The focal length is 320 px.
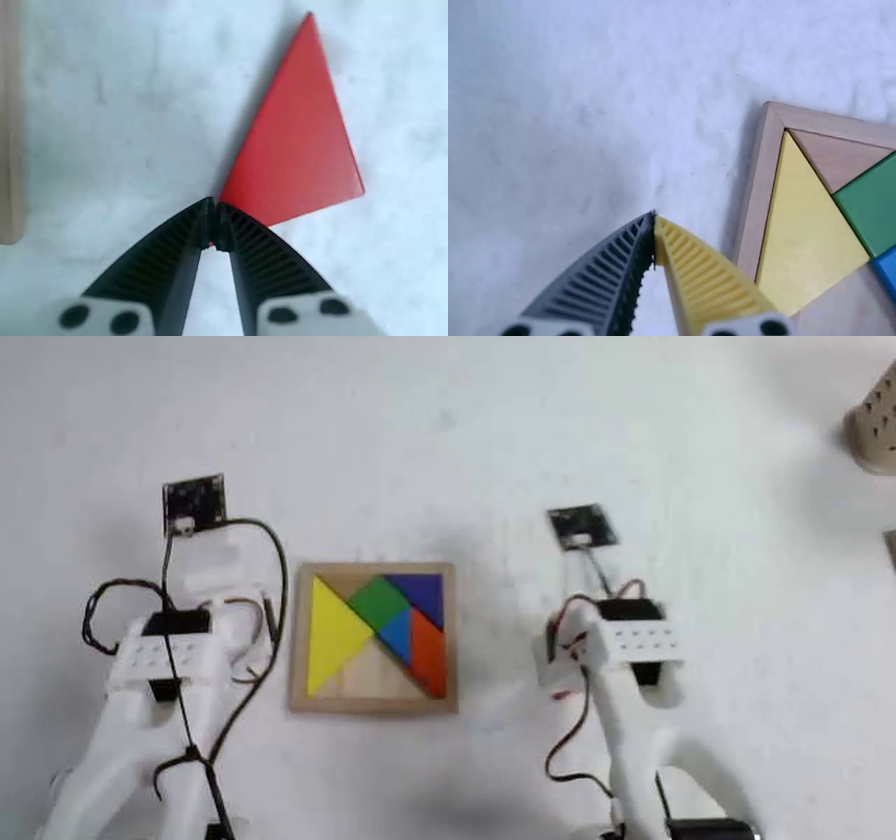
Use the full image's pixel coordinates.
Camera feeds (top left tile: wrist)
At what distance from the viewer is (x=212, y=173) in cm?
13.6

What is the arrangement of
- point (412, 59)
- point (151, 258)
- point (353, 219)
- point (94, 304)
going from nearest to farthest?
1. point (94, 304)
2. point (151, 258)
3. point (412, 59)
4. point (353, 219)

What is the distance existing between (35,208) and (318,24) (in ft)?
0.46

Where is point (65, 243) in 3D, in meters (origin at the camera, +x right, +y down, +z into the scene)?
(-0.071, 0.037, 0.147)

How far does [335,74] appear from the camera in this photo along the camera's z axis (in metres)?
0.12

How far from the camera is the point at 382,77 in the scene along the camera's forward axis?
0.402ft

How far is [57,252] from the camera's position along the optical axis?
0.15 m

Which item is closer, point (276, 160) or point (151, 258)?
point (151, 258)

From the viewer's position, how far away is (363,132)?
13.0 cm

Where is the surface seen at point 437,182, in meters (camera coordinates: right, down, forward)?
(0.094, 0.008, 0.138)

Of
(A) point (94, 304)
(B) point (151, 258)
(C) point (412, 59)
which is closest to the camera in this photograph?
(A) point (94, 304)

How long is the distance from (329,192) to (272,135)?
0.04m

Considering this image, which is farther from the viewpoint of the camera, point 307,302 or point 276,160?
point 276,160

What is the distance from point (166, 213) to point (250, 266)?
0.187ft

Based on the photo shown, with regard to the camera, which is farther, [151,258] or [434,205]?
[434,205]

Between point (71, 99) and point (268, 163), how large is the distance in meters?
0.08

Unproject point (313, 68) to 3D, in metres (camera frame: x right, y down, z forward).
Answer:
(0.035, -0.036, 0.121)

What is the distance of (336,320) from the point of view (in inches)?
2.92

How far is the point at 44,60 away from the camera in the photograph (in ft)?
0.40

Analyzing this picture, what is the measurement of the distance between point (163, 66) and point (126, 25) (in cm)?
1.9

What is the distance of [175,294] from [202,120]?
2.65 inches

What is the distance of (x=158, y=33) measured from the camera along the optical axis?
0.392ft

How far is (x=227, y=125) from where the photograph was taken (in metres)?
0.13
